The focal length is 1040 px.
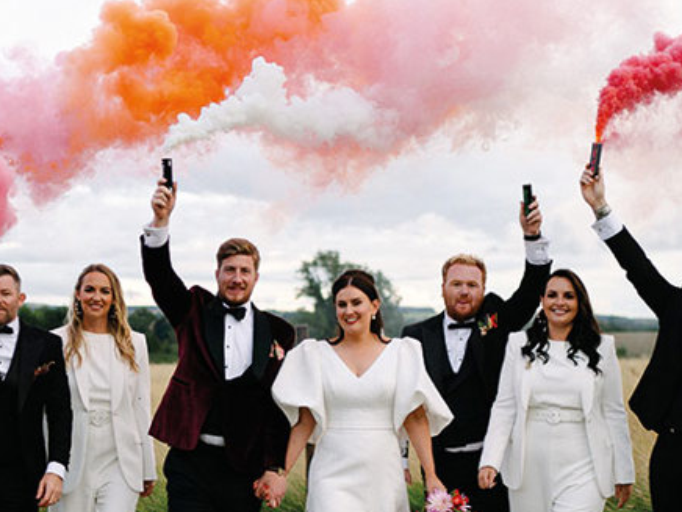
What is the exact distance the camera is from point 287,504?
1212 centimetres

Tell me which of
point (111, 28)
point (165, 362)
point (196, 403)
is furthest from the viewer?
point (165, 362)

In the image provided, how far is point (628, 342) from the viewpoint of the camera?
56459 mm

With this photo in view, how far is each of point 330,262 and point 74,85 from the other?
38442 mm

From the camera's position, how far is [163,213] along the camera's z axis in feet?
20.4

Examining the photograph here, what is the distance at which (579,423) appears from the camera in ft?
21.0

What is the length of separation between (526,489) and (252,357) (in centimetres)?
189

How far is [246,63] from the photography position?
1007 centimetres

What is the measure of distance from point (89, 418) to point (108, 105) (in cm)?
371

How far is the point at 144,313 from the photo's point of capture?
123ft

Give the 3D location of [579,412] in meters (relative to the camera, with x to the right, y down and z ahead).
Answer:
(1.45, 0.95, 6.41)

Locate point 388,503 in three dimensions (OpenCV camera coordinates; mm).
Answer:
(279, 1450, 6061)

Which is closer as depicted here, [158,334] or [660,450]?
[660,450]

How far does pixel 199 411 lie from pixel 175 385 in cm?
23

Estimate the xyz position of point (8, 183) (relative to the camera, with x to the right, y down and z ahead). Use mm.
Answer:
(-2688, -585, 8253)

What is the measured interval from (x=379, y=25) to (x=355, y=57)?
0.37 meters

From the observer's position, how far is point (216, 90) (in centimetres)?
982

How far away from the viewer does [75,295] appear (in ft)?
22.1

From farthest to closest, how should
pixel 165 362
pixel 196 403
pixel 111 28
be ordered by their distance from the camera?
pixel 165 362 > pixel 111 28 > pixel 196 403

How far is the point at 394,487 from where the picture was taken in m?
6.08

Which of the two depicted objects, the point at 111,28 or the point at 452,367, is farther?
the point at 111,28

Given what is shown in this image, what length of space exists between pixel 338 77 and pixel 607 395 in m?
4.90

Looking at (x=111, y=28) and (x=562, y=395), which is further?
(x=111, y=28)
